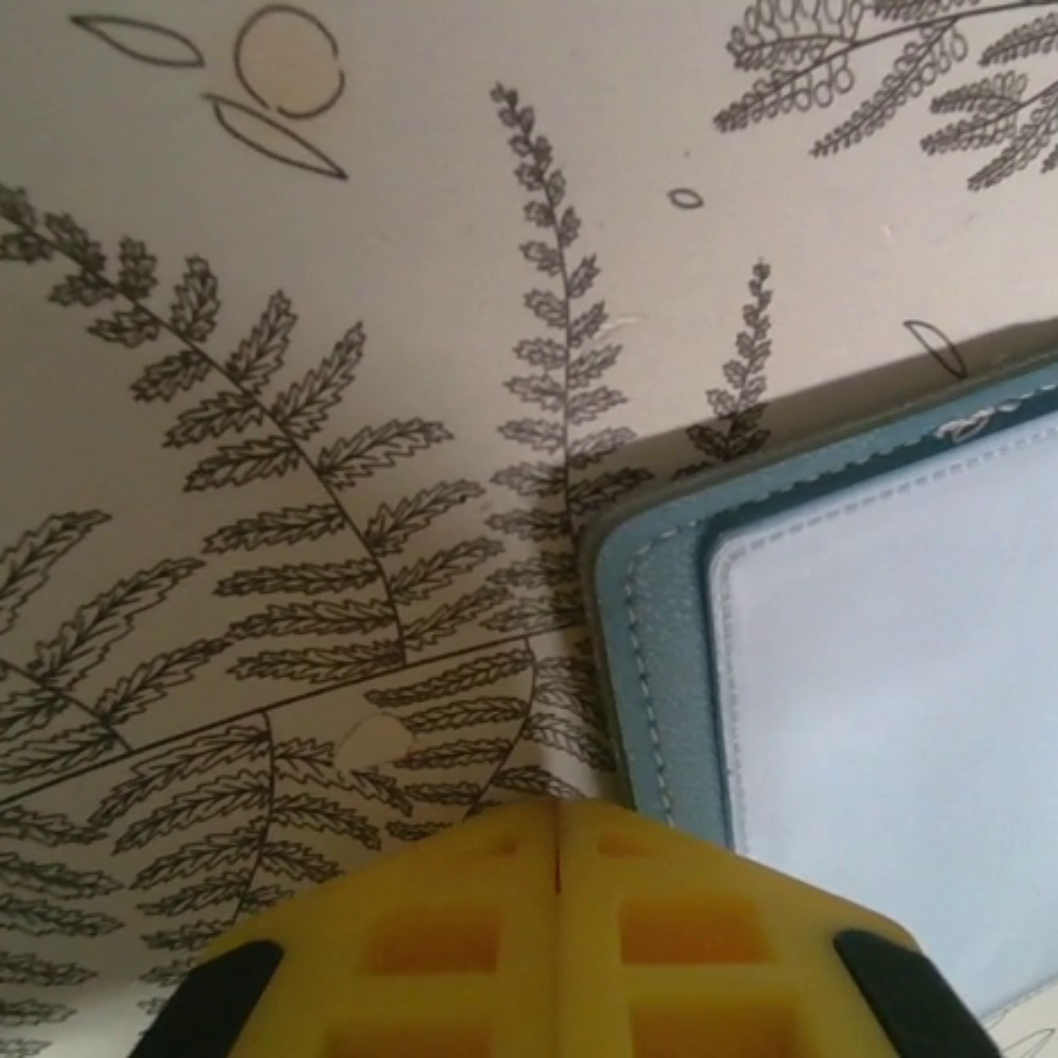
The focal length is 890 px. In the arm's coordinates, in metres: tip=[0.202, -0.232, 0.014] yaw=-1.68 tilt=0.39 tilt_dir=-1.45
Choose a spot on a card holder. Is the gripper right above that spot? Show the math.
Card holder: at (932, 651)
Where the gripper would land: (547, 823)
Error right in the picture ≈ 0.044 m
Error up in the picture ≈ 0.016 m
Picture right, in the arm's axes = (cos(yaw), sin(yaw)) = (cos(-1.68), sin(-1.68)) = (-0.109, -0.994)
Picture up, in the arm's axes = (-sin(yaw), cos(yaw)) = (0.994, -0.109)
Move = error right × picture right + error up × picture up = 0.044 × (-0.109, -0.994) + 0.016 × (0.994, -0.109) = (0.011, -0.045) m
Goal = tip + move = (0.202, -0.232) + (0.011, -0.045) = (0.213, -0.277) m
Length of the move = √(0.011² + (-0.045)²) = 0.046 m
Lined up (within 0.02 m)? 0.046 ≥ 0.02, so no
